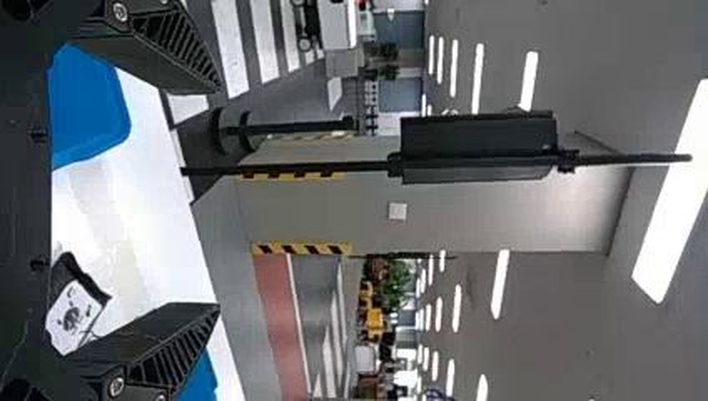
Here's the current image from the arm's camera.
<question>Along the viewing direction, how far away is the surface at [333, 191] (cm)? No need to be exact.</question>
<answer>259 cm</answer>
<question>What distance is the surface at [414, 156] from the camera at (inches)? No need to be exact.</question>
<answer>66 in</answer>
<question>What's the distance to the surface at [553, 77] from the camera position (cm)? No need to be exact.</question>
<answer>350 cm</answer>
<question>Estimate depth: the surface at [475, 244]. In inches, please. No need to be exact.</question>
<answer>106 in</answer>
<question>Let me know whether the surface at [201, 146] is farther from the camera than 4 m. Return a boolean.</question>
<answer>false</answer>
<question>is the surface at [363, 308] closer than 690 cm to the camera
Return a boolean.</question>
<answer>false</answer>
